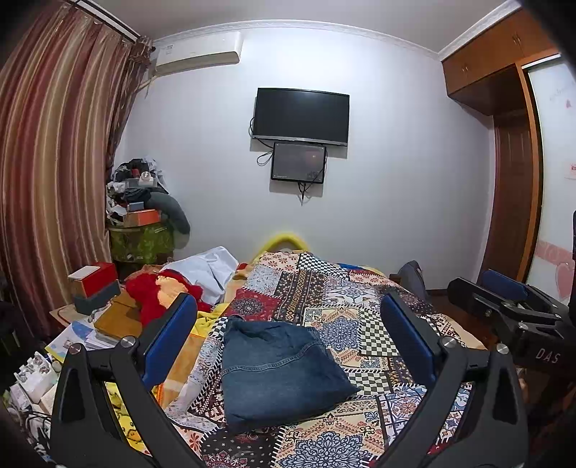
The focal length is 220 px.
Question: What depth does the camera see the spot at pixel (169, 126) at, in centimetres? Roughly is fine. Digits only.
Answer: 160

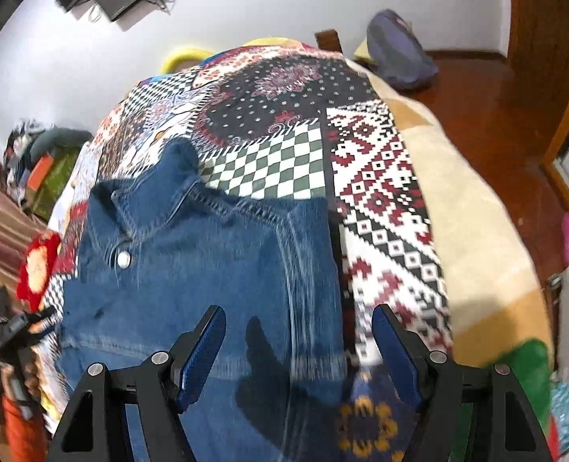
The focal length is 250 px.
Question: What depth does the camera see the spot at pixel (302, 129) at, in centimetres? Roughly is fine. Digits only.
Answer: 24

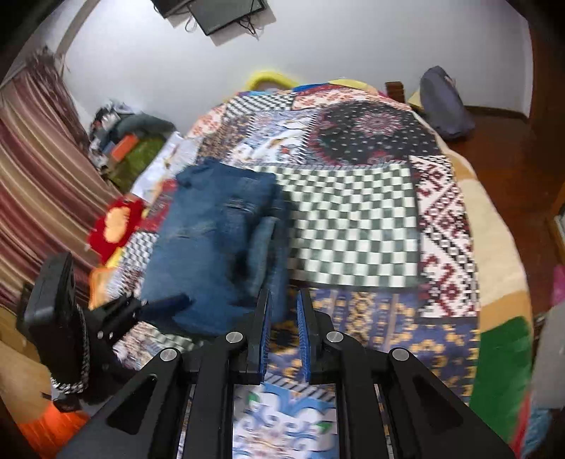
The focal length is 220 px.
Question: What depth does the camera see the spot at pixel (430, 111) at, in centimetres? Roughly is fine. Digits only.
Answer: 91

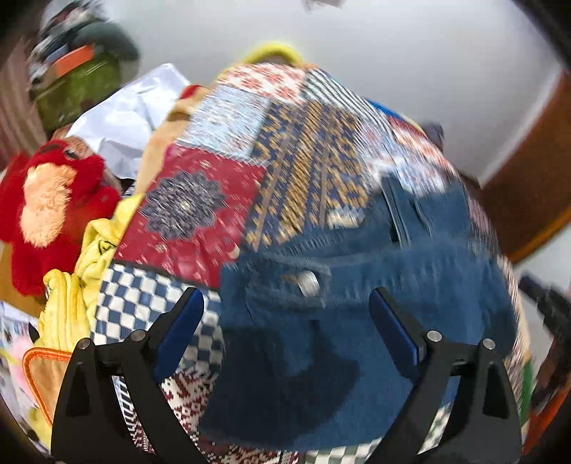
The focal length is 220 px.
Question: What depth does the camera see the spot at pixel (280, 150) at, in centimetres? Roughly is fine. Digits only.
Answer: 34

